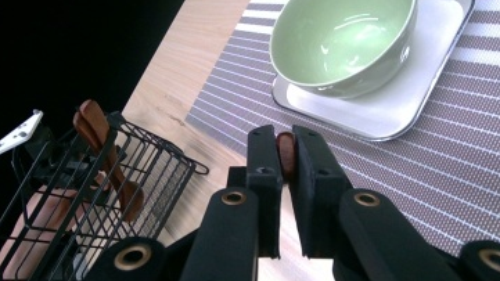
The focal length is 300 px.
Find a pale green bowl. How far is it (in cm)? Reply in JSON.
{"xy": [344, 25], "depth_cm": 29.1}
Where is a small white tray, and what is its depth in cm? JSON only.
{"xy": [377, 115], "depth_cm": 25.7}
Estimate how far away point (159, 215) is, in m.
0.388
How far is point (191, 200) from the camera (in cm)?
36.5
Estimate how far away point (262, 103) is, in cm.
35.1
